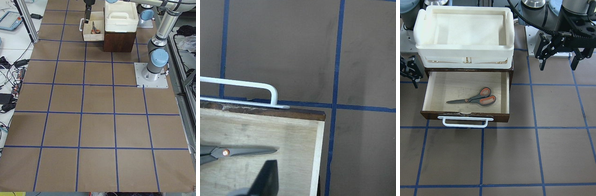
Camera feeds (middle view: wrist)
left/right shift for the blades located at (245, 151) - left 144 millimetres
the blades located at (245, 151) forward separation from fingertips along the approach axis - 188 millimetres
